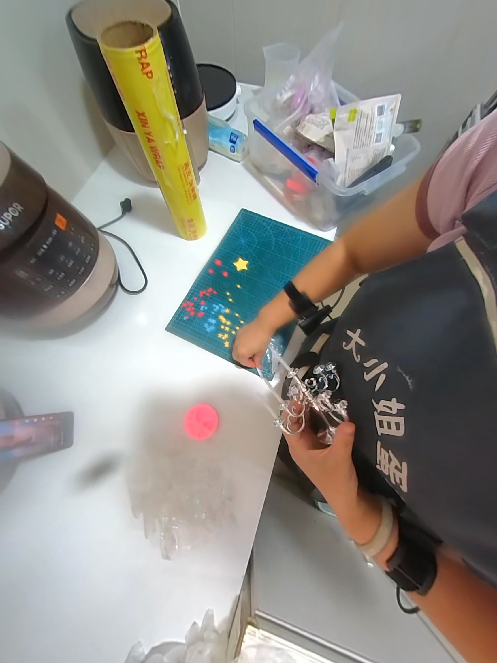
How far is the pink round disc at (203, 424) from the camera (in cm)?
48.0
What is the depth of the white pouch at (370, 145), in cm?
52.9
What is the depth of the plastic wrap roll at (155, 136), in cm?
49.2
